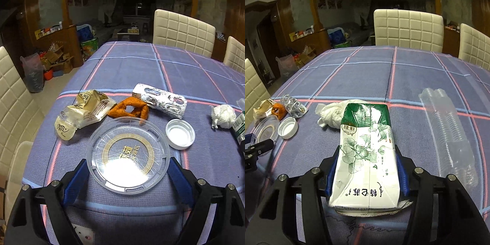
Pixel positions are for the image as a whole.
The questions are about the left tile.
- the foil blister pack at [162, 102] range from camera: 13.8 cm
- the white cap at [180, 133] camera range: 13.1 cm
- measured distance the cream wrapper at [83, 113] to the white cap at [180, 133]: 11.7 cm
- measured distance the foil blister pack at [162, 102] to the surface at [47, 58]: 226.0 cm
- sensor-to-cream wrapper at [83, 113] distance: 12.0 cm
- the surface at [181, 52] depth (from camera): 35.0 cm
- further back: the surface at [201, 183] or the surface at [125, 75]: the surface at [125, 75]
